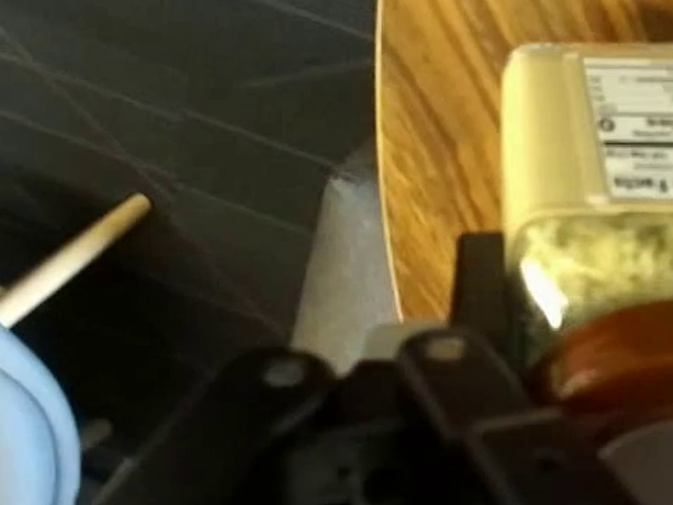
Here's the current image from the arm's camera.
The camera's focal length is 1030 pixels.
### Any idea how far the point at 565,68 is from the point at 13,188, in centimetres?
175 cm

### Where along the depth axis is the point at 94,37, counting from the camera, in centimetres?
162 cm

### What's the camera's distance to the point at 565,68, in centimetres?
19 cm

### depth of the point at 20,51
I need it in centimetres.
168 cm

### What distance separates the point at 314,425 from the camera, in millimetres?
114 mm

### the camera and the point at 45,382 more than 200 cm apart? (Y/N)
N

